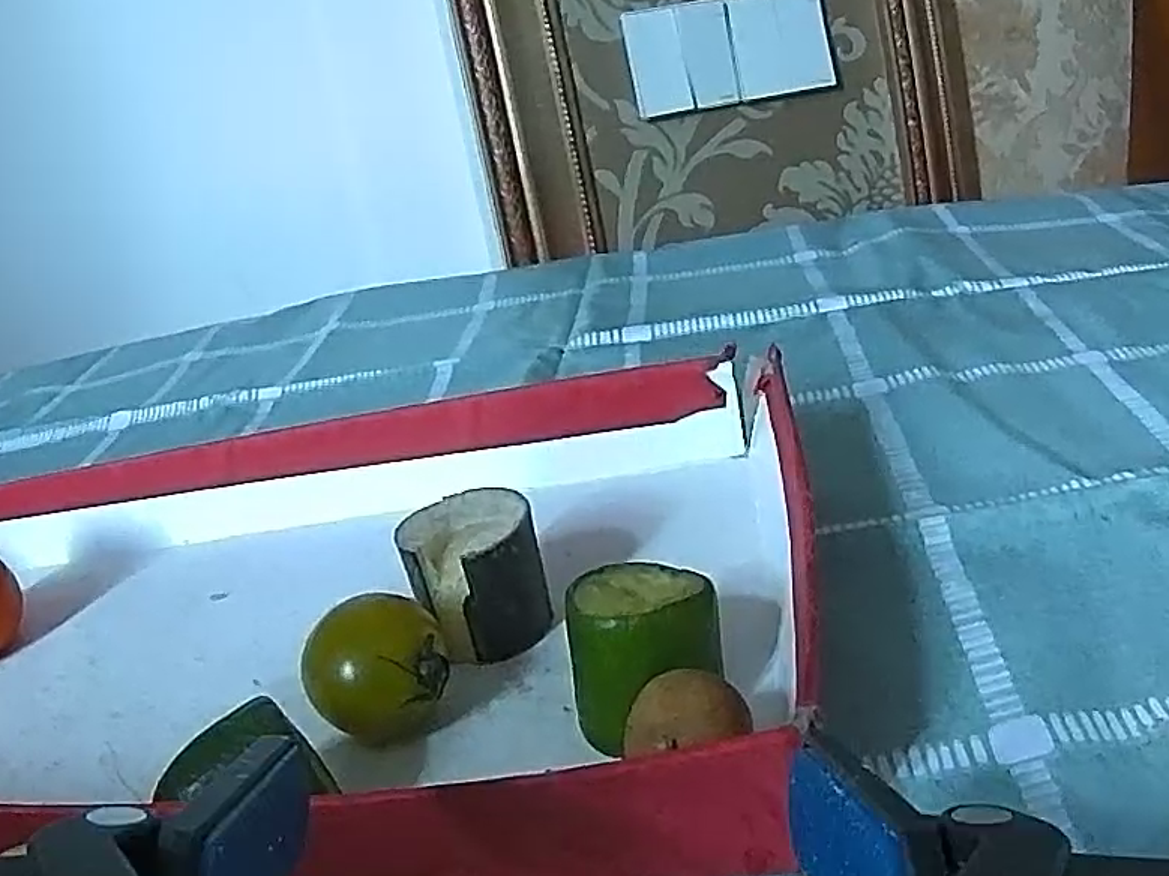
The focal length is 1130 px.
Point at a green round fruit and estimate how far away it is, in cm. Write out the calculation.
Pixel: (374, 659)
Opposite edges: (349, 598), (400, 739)
Span in the image = sqrt((400 - 349)^2 + (739 - 598)^2) = 150 px
Physical span ≈ 3.5 cm
Distance from the camera = focal length * physical span / span in the image = 1130 * 3.5 / 150 = 26.4 cm
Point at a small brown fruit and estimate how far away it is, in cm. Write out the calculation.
Pixel: (682, 713)
Opposite edges: (628, 717), (743, 699)
Span in the image = sqrt((743 - 628)^2 + (717 - 699)^2) = 116 px
Physical span ≈ 2.3 cm
Distance from the camera = focal length * physical span / span in the image = 1130 * 2.3 / 116 = 22.4 cm
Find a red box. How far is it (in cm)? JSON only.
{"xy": [173, 578], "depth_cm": 36.4}
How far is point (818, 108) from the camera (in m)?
0.904
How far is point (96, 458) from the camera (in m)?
0.527
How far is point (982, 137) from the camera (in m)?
0.993
